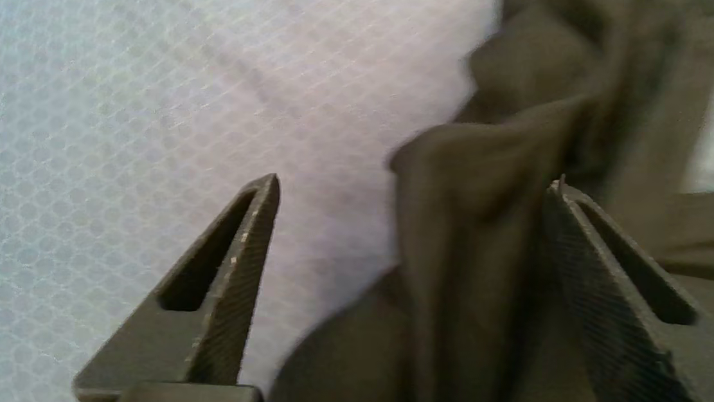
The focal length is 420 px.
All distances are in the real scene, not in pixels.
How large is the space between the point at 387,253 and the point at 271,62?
0.10 meters

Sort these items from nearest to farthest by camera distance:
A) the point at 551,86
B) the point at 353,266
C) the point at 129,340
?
1. the point at 129,340
2. the point at 551,86
3. the point at 353,266

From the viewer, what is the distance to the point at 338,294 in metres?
0.15

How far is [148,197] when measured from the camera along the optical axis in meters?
0.17

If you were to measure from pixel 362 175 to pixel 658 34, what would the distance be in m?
0.10

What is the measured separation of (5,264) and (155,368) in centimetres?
16.2

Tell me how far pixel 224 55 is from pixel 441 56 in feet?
0.31

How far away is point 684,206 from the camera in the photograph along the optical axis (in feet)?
0.33

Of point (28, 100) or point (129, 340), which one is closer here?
point (129, 340)

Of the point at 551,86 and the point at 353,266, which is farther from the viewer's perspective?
the point at 353,266

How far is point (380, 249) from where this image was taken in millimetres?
153

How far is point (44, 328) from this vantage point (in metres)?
0.16

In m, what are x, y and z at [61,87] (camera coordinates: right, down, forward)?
(-0.128, -0.049, 0.186)

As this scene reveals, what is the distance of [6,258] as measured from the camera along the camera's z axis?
0.17 metres

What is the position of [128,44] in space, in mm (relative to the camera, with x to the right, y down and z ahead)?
(-101, -70, 190)

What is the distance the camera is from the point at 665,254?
98 mm

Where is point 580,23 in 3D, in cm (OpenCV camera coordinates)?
(6.2, -5.0, 11.3)

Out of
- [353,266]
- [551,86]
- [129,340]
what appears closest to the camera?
[129,340]

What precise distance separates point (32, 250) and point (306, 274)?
0.355 feet

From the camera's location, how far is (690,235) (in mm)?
98

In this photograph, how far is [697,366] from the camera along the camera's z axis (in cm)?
4.7

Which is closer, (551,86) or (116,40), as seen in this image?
(551,86)
